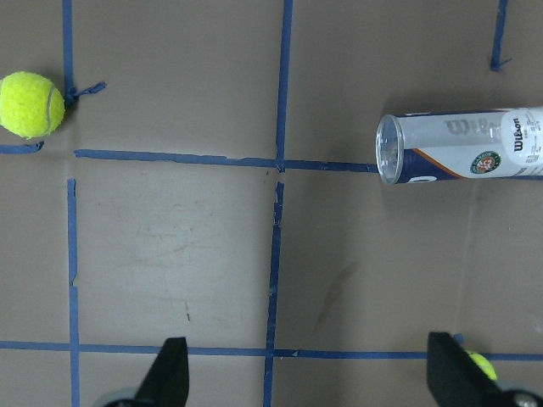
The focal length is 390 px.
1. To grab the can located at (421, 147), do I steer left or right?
right
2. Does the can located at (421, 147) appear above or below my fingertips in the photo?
above
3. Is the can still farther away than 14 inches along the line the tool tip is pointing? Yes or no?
no
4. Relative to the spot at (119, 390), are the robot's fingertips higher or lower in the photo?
higher
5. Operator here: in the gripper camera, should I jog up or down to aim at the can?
up
